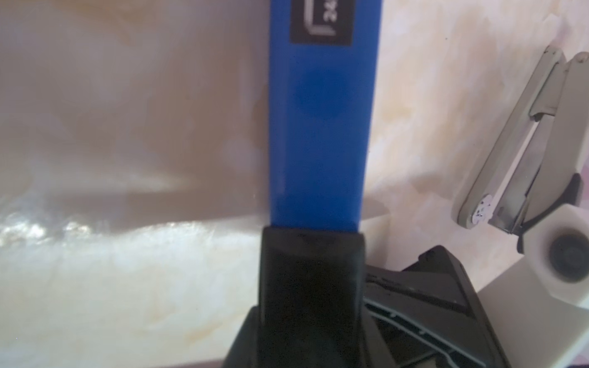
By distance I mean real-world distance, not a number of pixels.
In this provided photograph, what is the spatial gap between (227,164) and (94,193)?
0.042 metres

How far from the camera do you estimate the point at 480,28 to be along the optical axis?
15.4 centimetres

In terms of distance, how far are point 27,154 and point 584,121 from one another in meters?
0.304

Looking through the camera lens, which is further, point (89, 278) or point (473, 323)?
point (473, 323)

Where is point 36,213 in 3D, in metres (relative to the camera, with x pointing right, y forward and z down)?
(-0.074, 0.084, 0.008)

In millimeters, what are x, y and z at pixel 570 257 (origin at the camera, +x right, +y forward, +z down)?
(118, 117, 29)

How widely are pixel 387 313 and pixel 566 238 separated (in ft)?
0.278

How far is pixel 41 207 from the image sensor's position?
8.4 cm

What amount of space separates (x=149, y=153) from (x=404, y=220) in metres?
0.169

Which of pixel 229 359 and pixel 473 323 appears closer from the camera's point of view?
pixel 229 359

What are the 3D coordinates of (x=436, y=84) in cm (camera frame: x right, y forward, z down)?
(8.1, 15.4, -5.4)

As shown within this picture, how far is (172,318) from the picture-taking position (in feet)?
0.418

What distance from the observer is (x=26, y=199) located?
82 mm

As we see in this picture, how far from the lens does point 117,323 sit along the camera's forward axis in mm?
115

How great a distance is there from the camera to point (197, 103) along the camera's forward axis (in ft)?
0.305

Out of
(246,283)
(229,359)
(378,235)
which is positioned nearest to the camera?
(229,359)

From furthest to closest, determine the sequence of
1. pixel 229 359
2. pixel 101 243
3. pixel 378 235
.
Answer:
1. pixel 378 235
2. pixel 101 243
3. pixel 229 359

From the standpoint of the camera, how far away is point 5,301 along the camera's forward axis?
9.1cm

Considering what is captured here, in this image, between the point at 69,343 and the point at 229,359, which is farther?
the point at 69,343

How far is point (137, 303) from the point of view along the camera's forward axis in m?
0.115

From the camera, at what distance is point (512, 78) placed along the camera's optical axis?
0.197 metres

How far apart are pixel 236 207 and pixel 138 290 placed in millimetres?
46

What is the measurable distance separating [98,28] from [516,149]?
29.2cm
